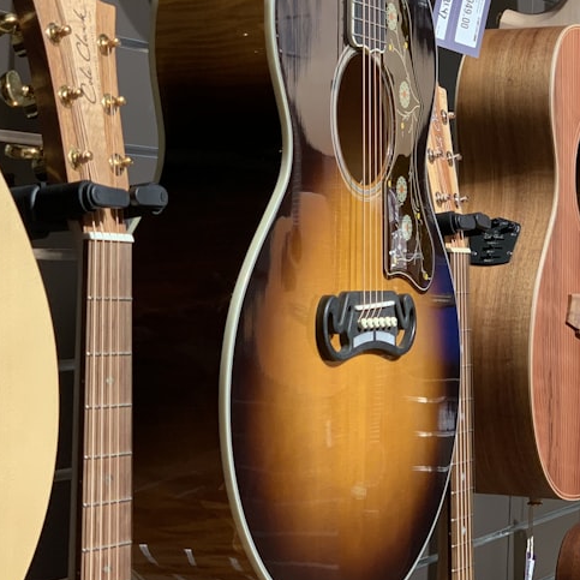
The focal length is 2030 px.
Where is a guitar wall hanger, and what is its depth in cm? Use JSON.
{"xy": [81, 203], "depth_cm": 160.5}
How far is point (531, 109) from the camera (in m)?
2.191
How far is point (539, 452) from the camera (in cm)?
216.9
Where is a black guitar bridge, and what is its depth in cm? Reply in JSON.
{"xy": [365, 324], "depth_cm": 181.2}
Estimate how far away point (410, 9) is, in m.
1.946
